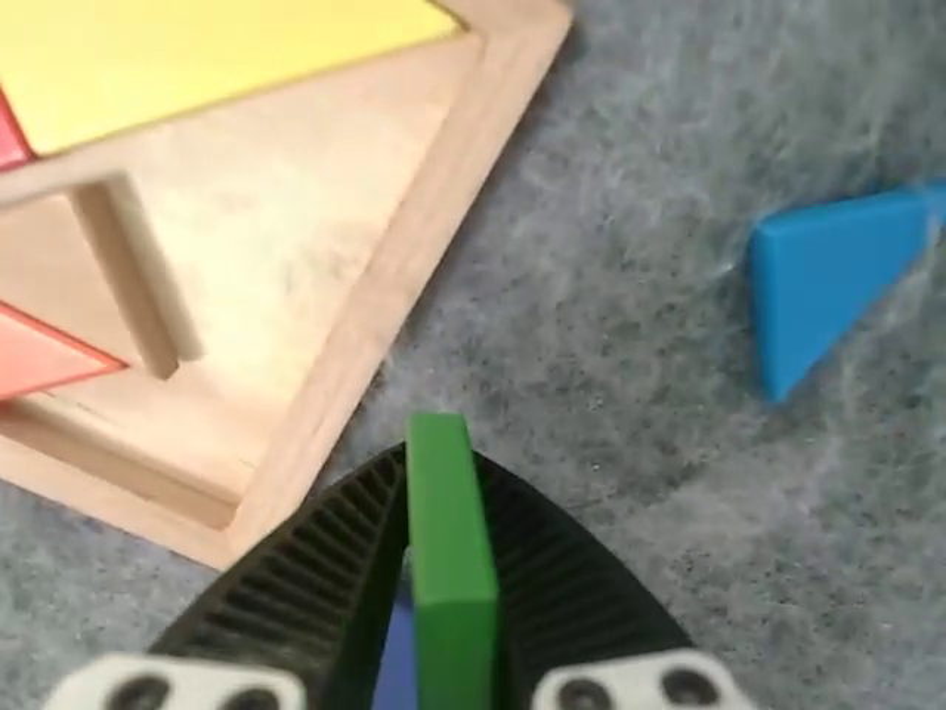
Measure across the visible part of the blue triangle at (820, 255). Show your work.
Physical size ≈ 2.3 cm
Endpoints: (776, 213), (870, 303)
Size in the image = √((870 − 776)² + (303 − 213)²) = 130 px
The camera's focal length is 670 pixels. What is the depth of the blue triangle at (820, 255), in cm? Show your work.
Depth = focal length × physical size / size in the image = 670 × 2.3 / 130 = 11.9 cm
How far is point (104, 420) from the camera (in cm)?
13.4
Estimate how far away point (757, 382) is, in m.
0.14
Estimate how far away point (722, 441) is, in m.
0.14
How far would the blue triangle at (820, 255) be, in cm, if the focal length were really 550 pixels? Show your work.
Depth = focal length × physical size / size in the image = 550 × 2.3 / 130 = 9.7 cm
